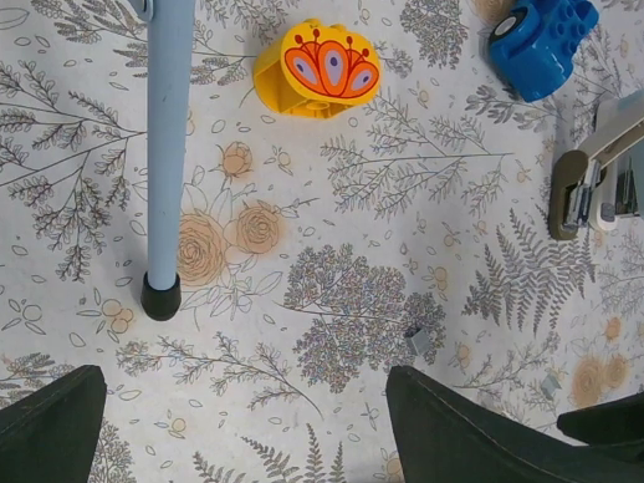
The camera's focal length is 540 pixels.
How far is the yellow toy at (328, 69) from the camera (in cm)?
29.4
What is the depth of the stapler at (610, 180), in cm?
44.4
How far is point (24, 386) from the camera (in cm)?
25.0
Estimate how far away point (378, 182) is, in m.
0.337
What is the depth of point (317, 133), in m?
0.315
